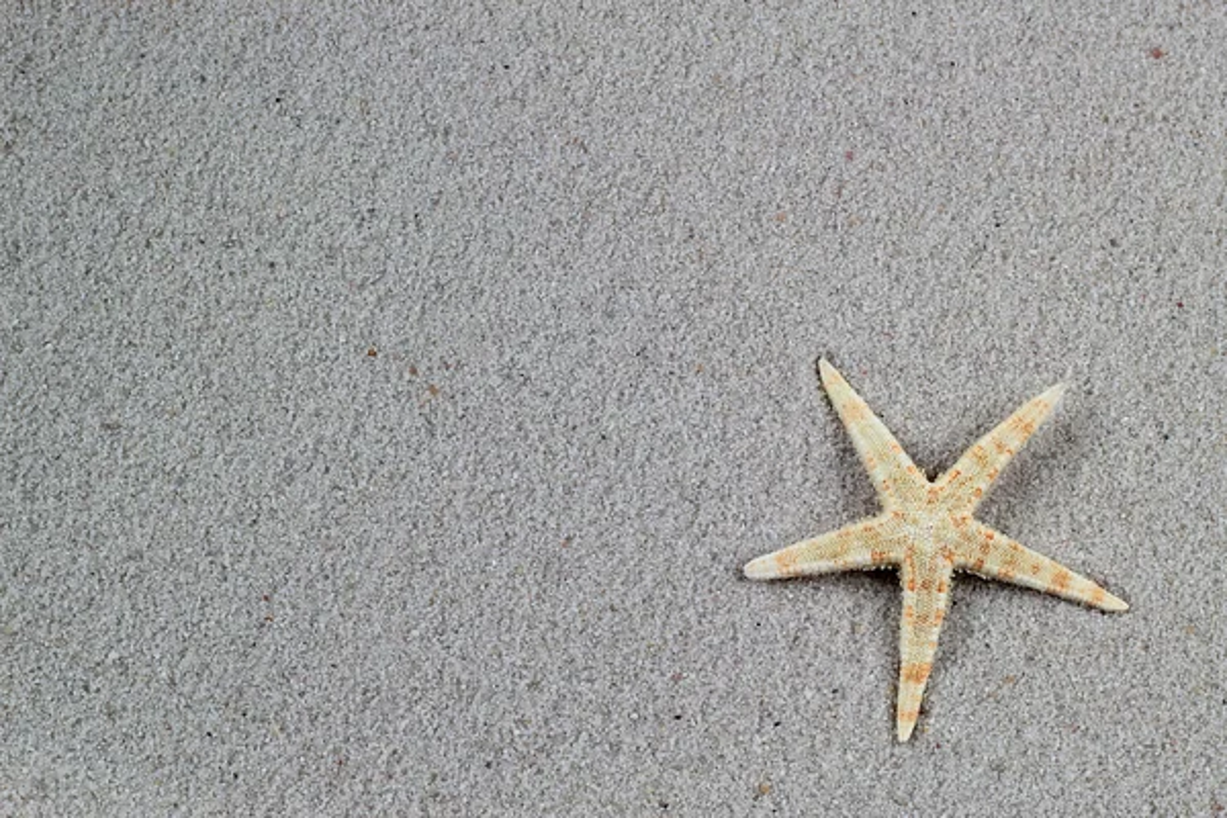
teleop here, will the starfish near (929, 532) fit between the pads at 30 millimeters open?
A) Yes
B) No
B)
